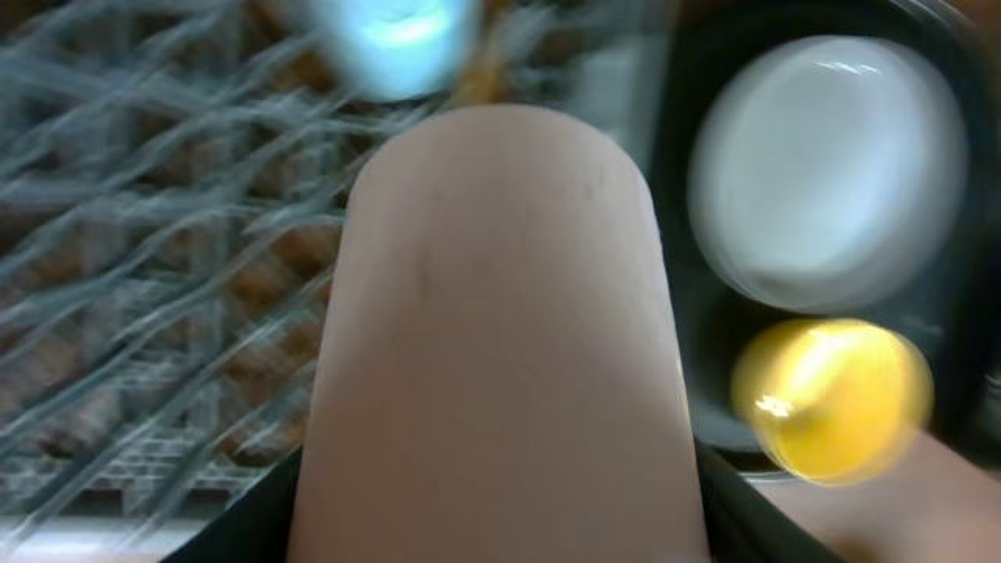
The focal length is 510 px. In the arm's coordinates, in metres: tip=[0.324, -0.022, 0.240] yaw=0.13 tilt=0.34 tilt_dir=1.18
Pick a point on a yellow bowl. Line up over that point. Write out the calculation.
Yellow bowl: pixel (832, 380)
Going straight down, the gripper lands at: (434, 276)
Gap right in the image ~ 0.311 m
Gap up in the image ~ -0.090 m
Image right, in the arm's axes = (cos(yaw), sin(yaw)) = (cos(0.13), sin(0.13)) = (0.992, 0.130)
Image up, in the arm's axes = (-sin(yaw), cos(yaw)) = (-0.130, 0.992)
Move = gap right * image right + gap up * image up = 0.311 * (0.992, 0.130) + (-0.090) * (-0.130, 0.992) = (0.320, -0.049) m
Goal = tip + move = (0.324, -0.022) + (0.320, -0.049) = (0.644, -0.071) m
Distance to move = sqrt(0.320**2 + (-0.049)**2) = 0.324 m
Lined up before moving (within 0.02 m)? 0.324 >= 0.02, so no
